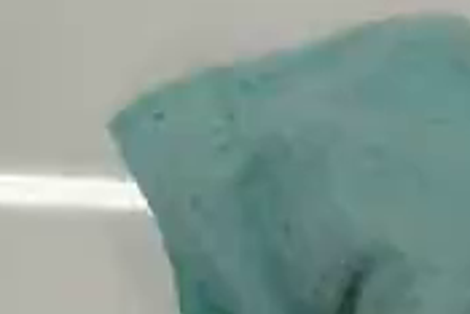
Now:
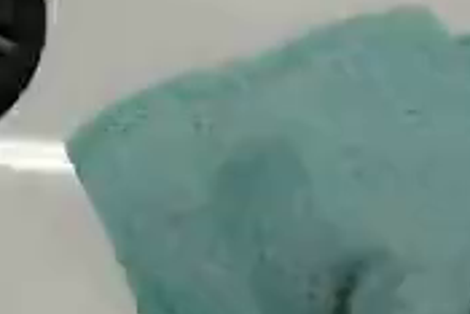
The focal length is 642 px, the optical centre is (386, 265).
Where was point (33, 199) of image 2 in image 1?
out of view
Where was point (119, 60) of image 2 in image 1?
[12, 218]
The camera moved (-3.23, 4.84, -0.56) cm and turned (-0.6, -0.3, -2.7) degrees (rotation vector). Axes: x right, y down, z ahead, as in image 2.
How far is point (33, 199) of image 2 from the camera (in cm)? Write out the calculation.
Same point in image 1: out of view, so can't triangulate
Depth by eye: about 22.0 cm
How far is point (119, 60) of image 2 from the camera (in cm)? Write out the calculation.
Same point in image 1: (12, 218)
Lens distortion: small
Corrected for the turn = (12, 218) rotated by (0.6, 0.3, 2.7) degrees = (19, 194)
Disparity in y = 194 - 60 = 134 px
Pixels from centre = 194 - 265 = -71 px
Depth = (focal length * move down - pixels from centre * move ahead) / disparity = (642 * 4.84 - (-71) * (-0.56)) / 134 = (3107.28 - 39.76) / 134 = 3067.52 / 134 = 22.9 cm
